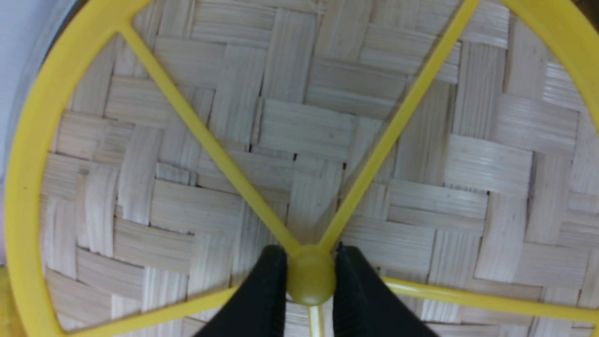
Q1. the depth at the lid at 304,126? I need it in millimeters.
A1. Roughly 120 millimeters.

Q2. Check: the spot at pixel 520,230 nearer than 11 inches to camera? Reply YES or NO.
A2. YES.

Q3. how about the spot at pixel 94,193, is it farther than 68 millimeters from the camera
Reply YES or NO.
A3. YES.

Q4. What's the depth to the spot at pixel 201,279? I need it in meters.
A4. Roughly 0.123 meters.

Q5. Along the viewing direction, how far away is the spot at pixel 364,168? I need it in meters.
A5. Roughly 0.120 meters.

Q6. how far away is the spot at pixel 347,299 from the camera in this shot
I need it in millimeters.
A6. Roughly 95 millimeters.

